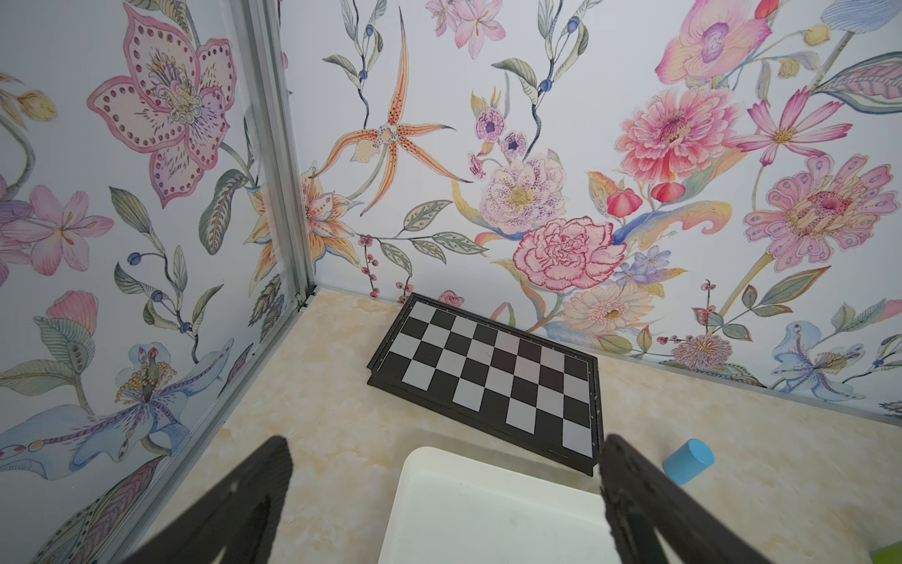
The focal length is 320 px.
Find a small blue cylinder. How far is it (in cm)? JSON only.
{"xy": [687, 463], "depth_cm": 38.6}
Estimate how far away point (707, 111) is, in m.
0.359
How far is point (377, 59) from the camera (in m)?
0.382
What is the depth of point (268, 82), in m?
0.386
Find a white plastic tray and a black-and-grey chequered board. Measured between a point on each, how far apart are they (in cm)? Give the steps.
White plastic tray: pixel (471, 512), depth ≈ 34.8 cm
Black-and-grey chequered board: pixel (515, 384), depth ≈ 43.6 cm
Gap across the image ≈ 12.3 cm
Depth gap = 43.6 − 34.8 = 8.8 cm
Total distance = √(gap across the image² + depth gap²) = √(12.3² + 8.8²) = 15.1 cm
